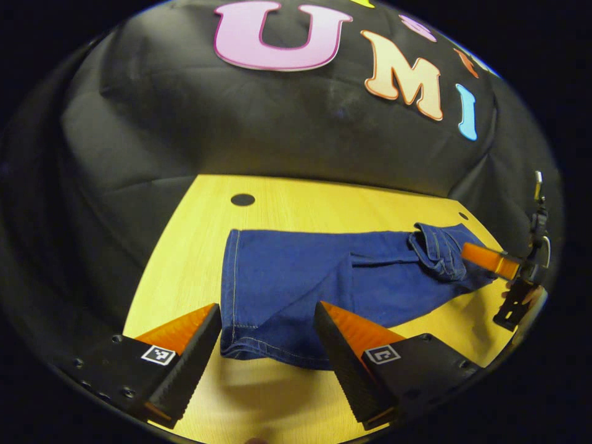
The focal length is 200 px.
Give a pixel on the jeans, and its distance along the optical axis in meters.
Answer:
[308, 283], 0.271 meters

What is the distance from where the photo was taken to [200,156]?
40.0 cm

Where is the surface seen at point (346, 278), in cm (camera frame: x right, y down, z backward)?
(7.7, 9.4, -27.5)

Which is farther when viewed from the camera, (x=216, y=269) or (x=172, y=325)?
(x=216, y=269)

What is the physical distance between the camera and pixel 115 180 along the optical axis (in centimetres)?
34.0

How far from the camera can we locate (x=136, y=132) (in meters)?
0.285

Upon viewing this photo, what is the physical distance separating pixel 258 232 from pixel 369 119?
386 millimetres

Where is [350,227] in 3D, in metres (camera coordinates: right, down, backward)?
(0.116, 0.014, -0.406)

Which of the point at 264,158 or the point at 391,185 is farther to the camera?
the point at 391,185

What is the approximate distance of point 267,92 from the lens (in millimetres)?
310

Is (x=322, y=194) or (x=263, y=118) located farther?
(x=322, y=194)

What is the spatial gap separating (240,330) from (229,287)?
2.80 inches

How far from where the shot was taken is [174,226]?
1.005 ft

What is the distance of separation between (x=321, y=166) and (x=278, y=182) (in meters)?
0.122

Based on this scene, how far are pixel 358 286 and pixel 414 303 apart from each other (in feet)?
0.359

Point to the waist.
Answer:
(439, 250)

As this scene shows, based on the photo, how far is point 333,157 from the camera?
1.543 ft

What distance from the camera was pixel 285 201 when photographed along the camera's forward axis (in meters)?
0.432

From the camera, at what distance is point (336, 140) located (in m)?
0.428

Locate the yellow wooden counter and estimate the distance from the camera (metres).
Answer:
(184, 271), 0.240 metres
